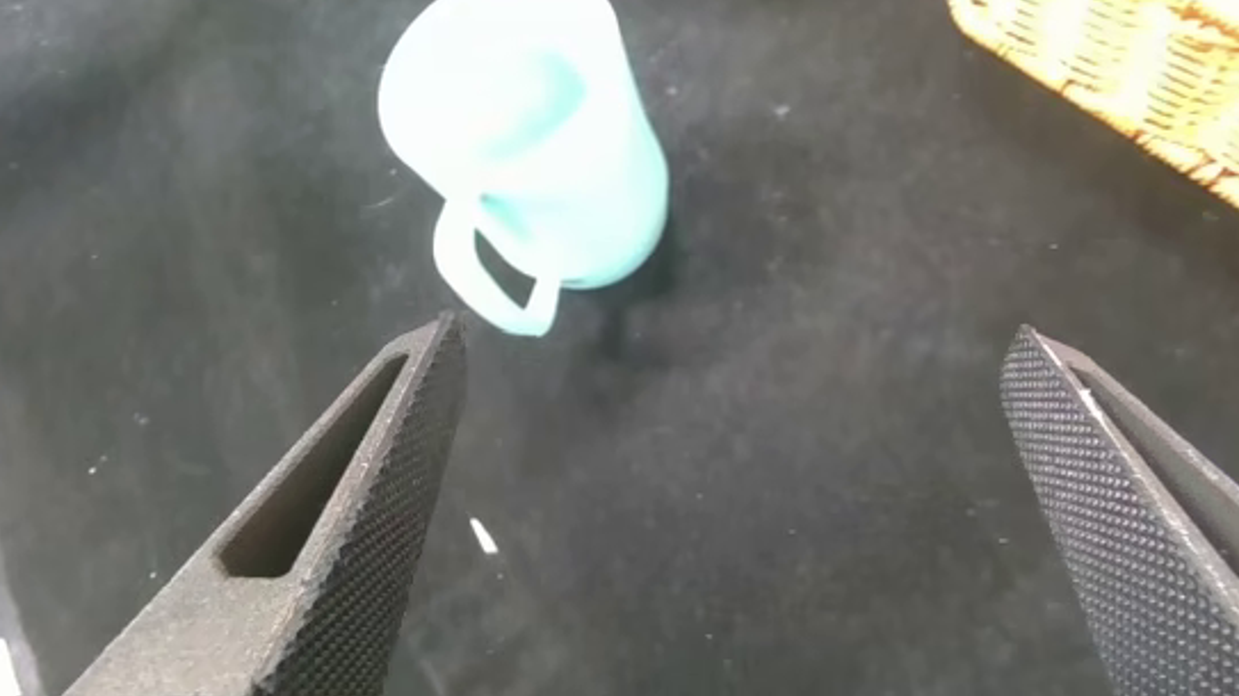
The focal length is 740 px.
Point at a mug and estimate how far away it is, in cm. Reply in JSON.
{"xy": [507, 58], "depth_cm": 24.6}
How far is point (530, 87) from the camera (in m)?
0.250
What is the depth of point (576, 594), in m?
0.263
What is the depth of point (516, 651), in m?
0.262
